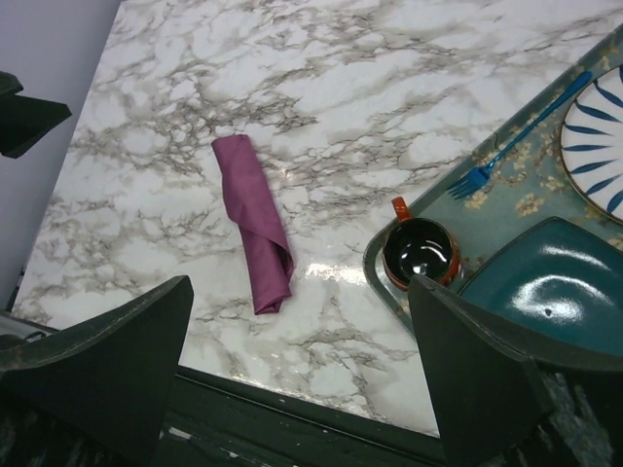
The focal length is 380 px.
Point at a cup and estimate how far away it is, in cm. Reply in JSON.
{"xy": [419, 247], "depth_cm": 41.9}
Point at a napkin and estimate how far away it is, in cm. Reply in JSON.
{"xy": [249, 204], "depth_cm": 52.6}
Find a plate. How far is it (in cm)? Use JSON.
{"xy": [591, 135], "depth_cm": 40.5}
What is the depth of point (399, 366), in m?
0.430
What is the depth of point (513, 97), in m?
0.465
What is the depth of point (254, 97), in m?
0.620
